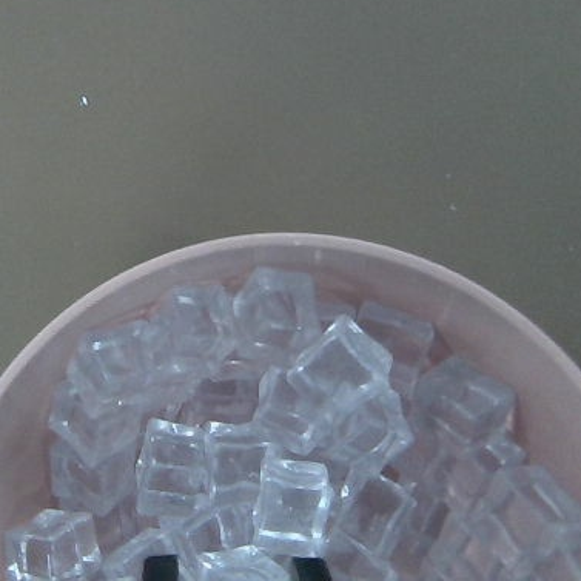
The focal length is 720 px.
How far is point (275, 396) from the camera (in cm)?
25.1
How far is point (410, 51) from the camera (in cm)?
32.6
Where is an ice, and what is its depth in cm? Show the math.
Pixel: (53, 546)
Edge pixels: (5, 546), (95, 542)
Size in the image = √((95 − 5)² + (546 − 542)²) = 90 px
True size ≈ 3.1 cm
Depth = focal length × true size / size in the image = 720 × 3.1 / 90 = 24.8 cm
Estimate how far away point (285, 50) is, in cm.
32.9
